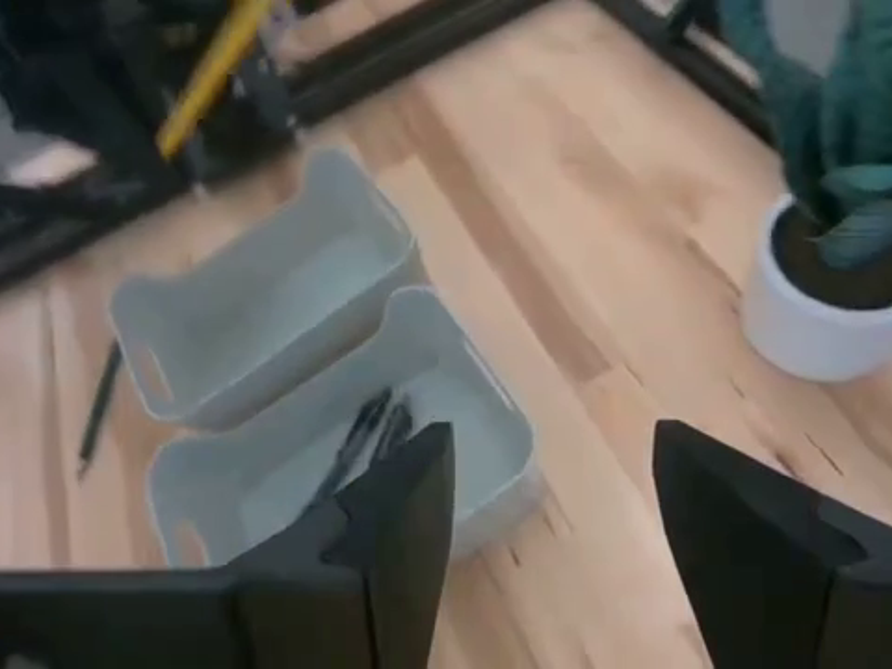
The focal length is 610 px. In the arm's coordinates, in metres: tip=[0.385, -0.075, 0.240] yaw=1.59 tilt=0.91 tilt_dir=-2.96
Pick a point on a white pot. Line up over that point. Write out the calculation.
White pot: pixel (826, 342)
Going straight down, the gripper lands at: (606, 610)
Error right in the picture: about 0.130 m
Error up in the picture: about 0.126 m
Picture right, in the arm's axes = (cos(yaw), sin(yaw)) = (cos(1.59), sin(1.59)) = (-0.019, 1.000)
Picture up, in the arm's axes = (-sin(yaw), cos(yaw)) = (-1.000, -0.019)
Move = error right * picture right + error up * picture up = 0.130 * (-0.019, 1.000) + 0.126 * (-1.000, -0.019) = (-0.128, 0.128) m
Goal = tip + move = (0.385, -0.075) + (-0.128, 0.128) = (0.257, 0.053) m
Distance to move = sqrt((-0.128)^2 + 0.128^2) = 0.181 m
Already lined up (within 0.02 m)? 0.181 >= 0.02, so no
